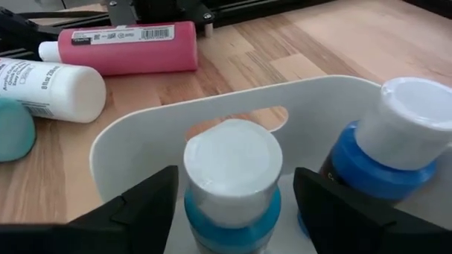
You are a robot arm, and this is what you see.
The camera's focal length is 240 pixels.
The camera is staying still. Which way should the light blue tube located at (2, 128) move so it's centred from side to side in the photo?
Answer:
right
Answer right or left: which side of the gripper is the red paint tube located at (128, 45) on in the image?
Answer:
left
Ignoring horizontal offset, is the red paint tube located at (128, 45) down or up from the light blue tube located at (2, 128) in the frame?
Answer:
up
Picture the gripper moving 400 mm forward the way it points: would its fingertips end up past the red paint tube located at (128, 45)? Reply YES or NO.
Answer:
YES
